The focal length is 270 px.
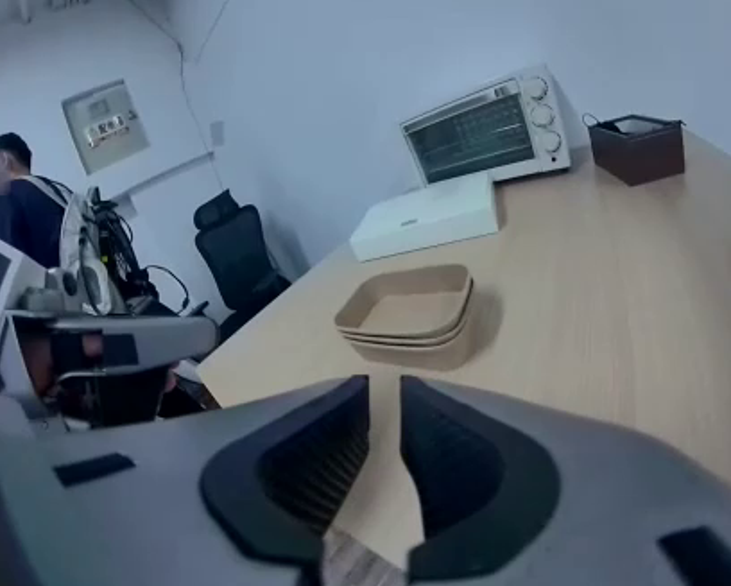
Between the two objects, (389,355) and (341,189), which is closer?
(389,355)

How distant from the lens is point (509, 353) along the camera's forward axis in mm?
259

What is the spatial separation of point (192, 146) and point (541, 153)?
2.22 metres

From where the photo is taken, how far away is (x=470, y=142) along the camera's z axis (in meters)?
0.60

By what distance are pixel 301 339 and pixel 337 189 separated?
1088mm

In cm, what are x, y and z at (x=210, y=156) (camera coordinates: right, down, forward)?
(-122.5, -100.8, 178.5)

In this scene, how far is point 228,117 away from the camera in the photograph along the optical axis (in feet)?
4.92

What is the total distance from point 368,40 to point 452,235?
880 mm

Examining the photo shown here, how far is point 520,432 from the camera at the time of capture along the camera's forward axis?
0.217 ft

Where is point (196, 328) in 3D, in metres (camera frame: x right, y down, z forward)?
(-0.111, 0.026, 0.166)

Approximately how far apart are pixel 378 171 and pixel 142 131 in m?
1.74

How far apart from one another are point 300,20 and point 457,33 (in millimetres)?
741

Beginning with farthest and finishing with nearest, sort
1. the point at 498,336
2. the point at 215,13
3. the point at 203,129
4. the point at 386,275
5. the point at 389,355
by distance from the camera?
the point at 203,129, the point at 215,13, the point at 386,275, the point at 389,355, the point at 498,336

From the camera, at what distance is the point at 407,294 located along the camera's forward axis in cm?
40.2

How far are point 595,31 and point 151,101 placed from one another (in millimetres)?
2506

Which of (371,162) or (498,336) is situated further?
(371,162)

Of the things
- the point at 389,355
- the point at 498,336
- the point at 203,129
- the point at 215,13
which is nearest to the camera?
the point at 498,336

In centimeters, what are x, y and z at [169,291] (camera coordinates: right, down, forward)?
(-135.4, 2.9, 168.3)

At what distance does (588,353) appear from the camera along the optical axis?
8.18 inches

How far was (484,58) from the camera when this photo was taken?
0.60m

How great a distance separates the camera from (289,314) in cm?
57.9

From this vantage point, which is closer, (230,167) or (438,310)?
(438,310)

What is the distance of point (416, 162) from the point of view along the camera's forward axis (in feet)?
2.41
